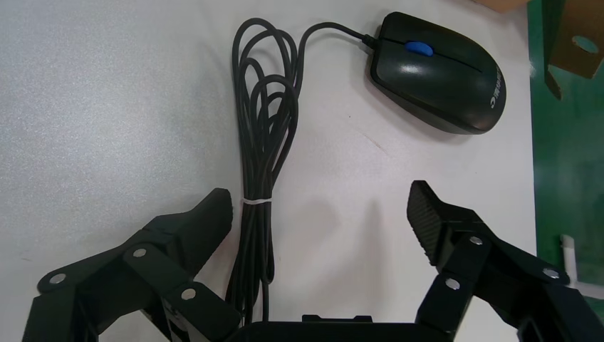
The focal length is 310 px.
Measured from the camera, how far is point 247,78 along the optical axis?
0.19m

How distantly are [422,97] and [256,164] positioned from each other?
0.418 ft

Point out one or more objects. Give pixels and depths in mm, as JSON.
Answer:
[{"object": "mouse", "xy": [436, 70], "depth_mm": 214}]

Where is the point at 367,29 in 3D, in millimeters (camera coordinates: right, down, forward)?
(46, -104, 222)

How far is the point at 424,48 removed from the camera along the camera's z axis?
0.21 m

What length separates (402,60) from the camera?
211 millimetres

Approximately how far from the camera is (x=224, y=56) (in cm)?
18.7

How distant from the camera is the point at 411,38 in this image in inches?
8.33

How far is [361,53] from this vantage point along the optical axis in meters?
0.22

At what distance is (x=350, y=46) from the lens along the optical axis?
0.22 meters

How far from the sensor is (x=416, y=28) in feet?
0.70

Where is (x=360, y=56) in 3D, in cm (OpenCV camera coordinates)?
(3.9, -8.3, 21.8)
